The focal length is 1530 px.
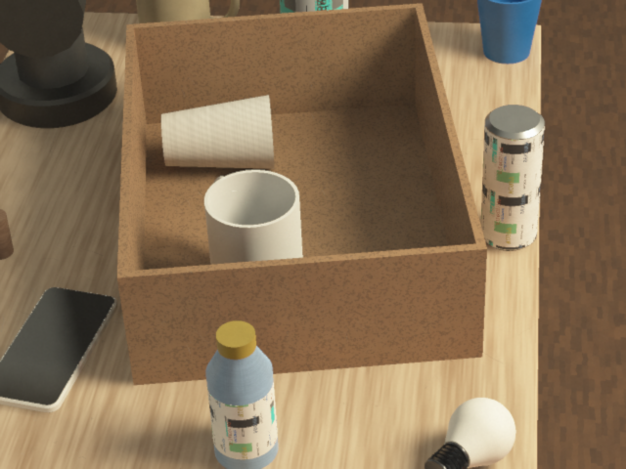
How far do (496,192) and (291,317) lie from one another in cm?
24.2

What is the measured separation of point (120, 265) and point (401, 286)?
0.230 meters

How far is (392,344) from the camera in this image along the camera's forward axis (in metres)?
1.296

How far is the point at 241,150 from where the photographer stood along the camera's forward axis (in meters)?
1.494

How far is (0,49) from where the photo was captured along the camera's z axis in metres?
2.952

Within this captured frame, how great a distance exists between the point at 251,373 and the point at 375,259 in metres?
0.148

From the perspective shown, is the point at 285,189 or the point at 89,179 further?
the point at 89,179

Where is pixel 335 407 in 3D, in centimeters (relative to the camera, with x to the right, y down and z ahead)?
(1.8, 14.5, 127.3)

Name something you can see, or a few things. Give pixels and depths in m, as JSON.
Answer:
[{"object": "phone", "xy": [53, 348], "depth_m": 1.332}, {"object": "can", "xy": [512, 176], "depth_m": 1.367}]

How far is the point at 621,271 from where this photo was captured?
2363 millimetres

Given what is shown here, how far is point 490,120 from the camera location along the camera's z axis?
1.358 metres

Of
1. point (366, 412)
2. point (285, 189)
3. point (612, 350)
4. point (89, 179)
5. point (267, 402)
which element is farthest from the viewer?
point (612, 350)

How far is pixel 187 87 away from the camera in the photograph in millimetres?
1584

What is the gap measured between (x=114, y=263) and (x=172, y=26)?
262 millimetres

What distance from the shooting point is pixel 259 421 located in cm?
119.0

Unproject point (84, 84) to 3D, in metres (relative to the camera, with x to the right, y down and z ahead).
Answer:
(-0.241, -0.159, 1.615)

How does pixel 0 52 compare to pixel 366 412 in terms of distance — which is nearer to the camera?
pixel 366 412

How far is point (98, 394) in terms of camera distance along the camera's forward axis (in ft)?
4.253
